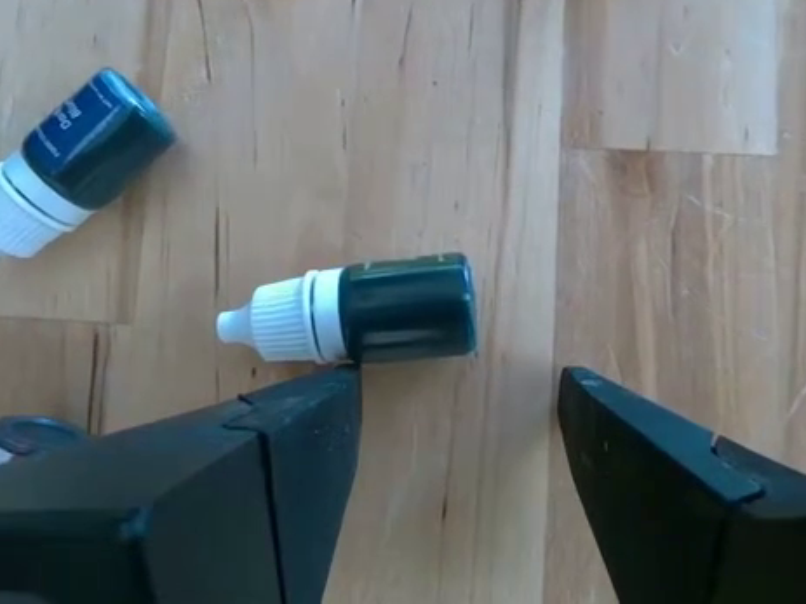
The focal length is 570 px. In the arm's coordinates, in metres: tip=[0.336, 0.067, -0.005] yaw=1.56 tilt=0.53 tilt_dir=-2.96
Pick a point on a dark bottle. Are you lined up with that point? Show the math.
Dark bottle: pixel (361, 312)
Spot straight below the gripper: (471, 387)
Error right in the picture: about -0.019 m
Error up in the picture: about 0.014 m
Picture right, in the arm's axes = (cos(yaw), sin(yaw)) = (cos(1.56), sin(1.56)) = (0.011, 1.000)
Picture up, in the arm's axes = (-sin(yaw), cos(yaw)) = (-1.000, 0.011)
Move = error right * picture right + error up * picture up = -0.019 * (0.011, 1.000) + 0.014 * (-1.000, 0.011) = (-0.014, -0.019) m
Goal = tip + move = (0.336, 0.067) + (-0.014, -0.019) = (0.322, 0.048) m
Distance to move = sqrt((-0.014)^2 + (-0.019)^2) = 0.024 m
Lined up (within 0.02 m)? 0.024 >= 0.02, so no
